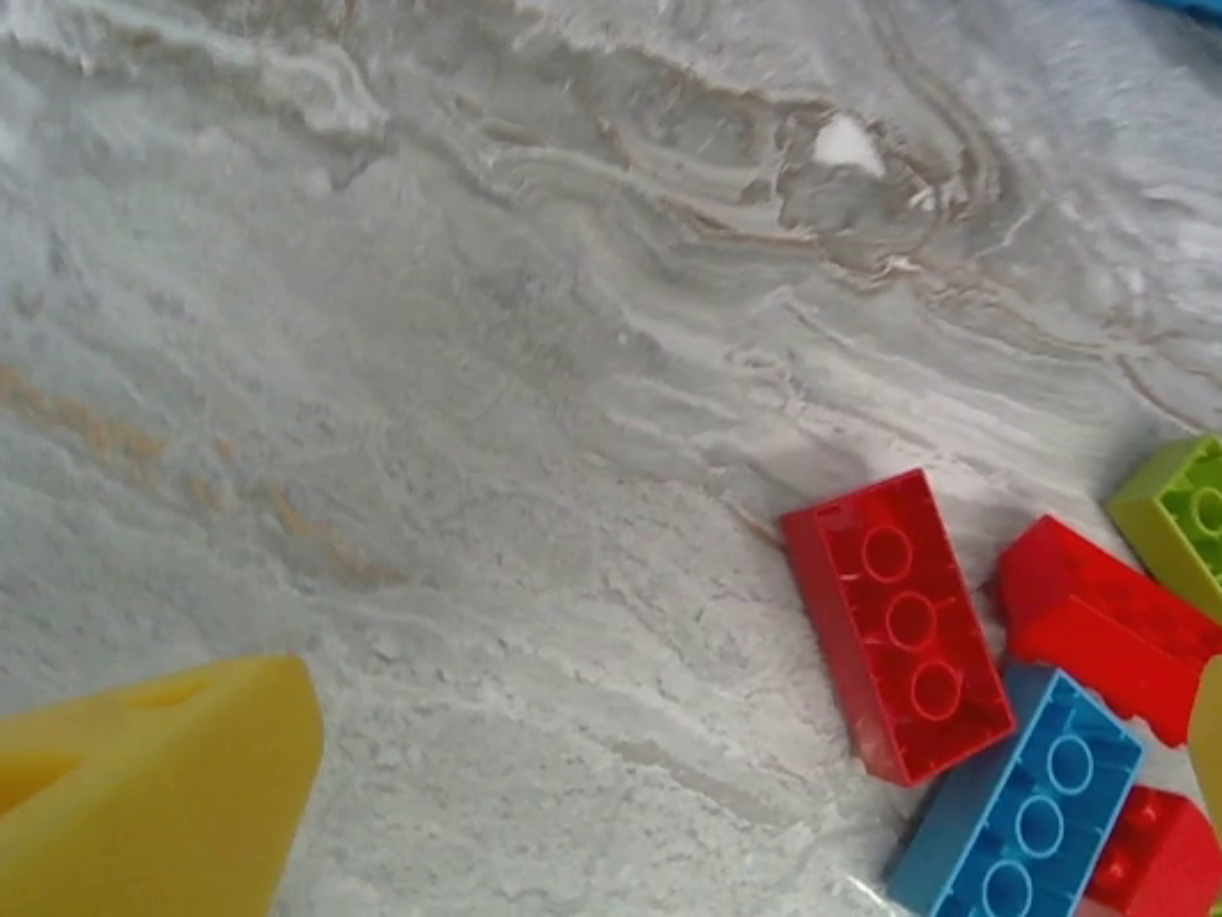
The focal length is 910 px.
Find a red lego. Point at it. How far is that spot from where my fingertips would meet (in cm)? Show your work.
Where the fingertips would meet: at (752, 706), depth ≈ 9.3 cm
Red lego: at (878, 573), depth ≈ 20.8 cm
Forward = object depth − fingertip depth = 20.8 − 9.3 = 11.5 cm
Right of the fingertips ≈ 3.1 cm
Down from the fingertips ≈ 1.3 cm
Total distance = √(forward² + right² + down²) = √(11.5² + 3.1² + 1.3²) = 12.0 cm
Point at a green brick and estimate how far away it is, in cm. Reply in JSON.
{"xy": [1190, 513], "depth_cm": 24.1}
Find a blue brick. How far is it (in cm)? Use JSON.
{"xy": [1021, 819], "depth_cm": 20.9}
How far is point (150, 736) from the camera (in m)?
0.071
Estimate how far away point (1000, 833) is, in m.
0.203
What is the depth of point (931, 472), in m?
0.241
